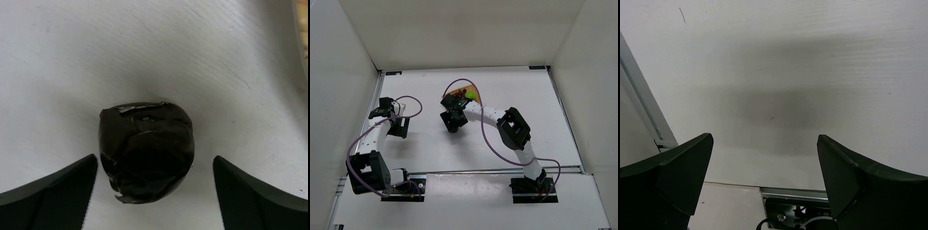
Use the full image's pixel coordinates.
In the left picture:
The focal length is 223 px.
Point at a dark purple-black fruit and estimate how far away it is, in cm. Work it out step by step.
Location: (146, 151)
Opposite edges: (100, 157), (194, 147)
Span in the image = sqrt((194 - 100)**2 + (157 - 147)**2) = 95 px
True span ~ 5.0 cm
Distance = focal length * true span / span in the image = 223 * 5.0 / 95 = 11.7 cm
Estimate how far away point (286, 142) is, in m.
0.150
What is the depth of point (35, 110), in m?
0.157
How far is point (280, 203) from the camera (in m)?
0.072
